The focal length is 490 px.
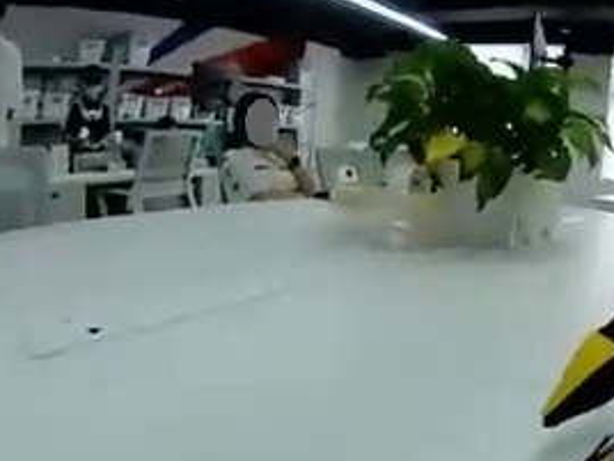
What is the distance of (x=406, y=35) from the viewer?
5.93 m

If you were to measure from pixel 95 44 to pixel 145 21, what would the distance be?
0.68 meters

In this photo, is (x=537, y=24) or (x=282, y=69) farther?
(x=282, y=69)

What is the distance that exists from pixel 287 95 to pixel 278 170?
4.68m

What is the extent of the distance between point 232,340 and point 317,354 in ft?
0.21

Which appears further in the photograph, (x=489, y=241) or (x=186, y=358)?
(x=489, y=241)

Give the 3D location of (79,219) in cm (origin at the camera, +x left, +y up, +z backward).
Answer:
(151.7, 11.1, -291.6)

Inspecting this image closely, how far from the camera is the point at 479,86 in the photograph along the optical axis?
63.1 cm

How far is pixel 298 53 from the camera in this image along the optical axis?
6369 millimetres

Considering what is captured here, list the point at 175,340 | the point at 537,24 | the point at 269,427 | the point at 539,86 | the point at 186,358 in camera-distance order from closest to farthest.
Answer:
the point at 269,427 < the point at 186,358 < the point at 175,340 < the point at 539,86 < the point at 537,24

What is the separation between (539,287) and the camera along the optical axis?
468mm

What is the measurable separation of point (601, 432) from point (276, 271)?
0.38 metres

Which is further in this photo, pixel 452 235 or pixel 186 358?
pixel 452 235

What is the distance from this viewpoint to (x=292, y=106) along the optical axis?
641.3 centimetres

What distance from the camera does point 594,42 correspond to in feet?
15.30

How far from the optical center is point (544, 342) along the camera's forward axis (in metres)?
0.32

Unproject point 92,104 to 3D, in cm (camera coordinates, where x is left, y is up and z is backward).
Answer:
(252.3, 143.7, -500.6)

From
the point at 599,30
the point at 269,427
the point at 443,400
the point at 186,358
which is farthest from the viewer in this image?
the point at 599,30

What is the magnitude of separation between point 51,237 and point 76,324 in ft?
1.44

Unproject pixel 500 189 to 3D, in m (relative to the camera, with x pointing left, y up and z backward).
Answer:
(-0.261, 0.060, -0.621)

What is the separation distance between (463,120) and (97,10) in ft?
18.42

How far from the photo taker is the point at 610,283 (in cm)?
49.9

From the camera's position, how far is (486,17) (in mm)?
5148
